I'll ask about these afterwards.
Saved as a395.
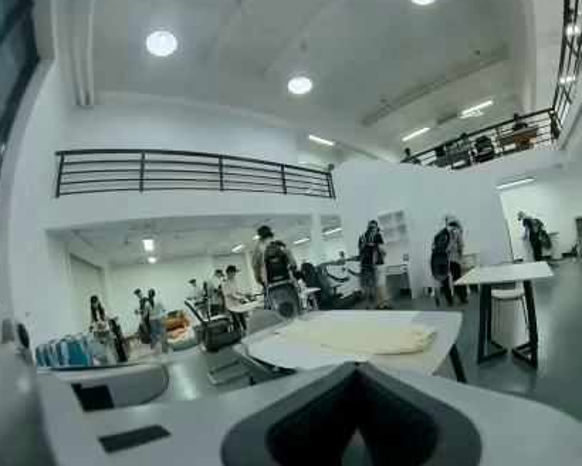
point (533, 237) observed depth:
3.07 m
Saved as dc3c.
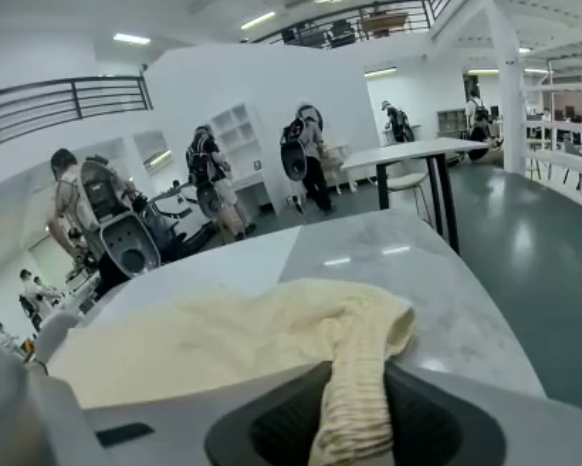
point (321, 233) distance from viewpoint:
0.43 m
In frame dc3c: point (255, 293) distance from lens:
0.33 m
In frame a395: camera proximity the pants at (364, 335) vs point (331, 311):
the pants at (364, 335)
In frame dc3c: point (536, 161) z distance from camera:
1.88 m
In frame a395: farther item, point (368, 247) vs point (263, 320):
point (368, 247)
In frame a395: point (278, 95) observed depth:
5.98 m
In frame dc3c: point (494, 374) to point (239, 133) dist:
4.35 m
